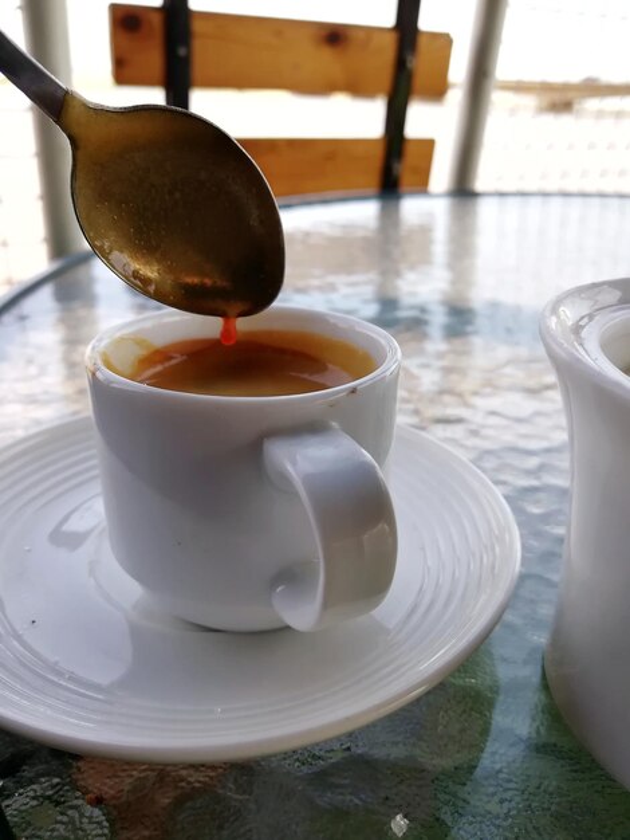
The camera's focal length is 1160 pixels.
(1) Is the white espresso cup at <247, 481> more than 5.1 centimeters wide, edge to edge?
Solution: yes
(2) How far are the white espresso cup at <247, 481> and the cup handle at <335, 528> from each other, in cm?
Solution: About 2.7 centimeters.
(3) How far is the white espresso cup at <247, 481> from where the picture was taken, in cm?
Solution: I'd estimate 22.4 centimeters.
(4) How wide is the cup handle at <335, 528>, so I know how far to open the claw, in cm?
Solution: Something like 1.4 centimeters.
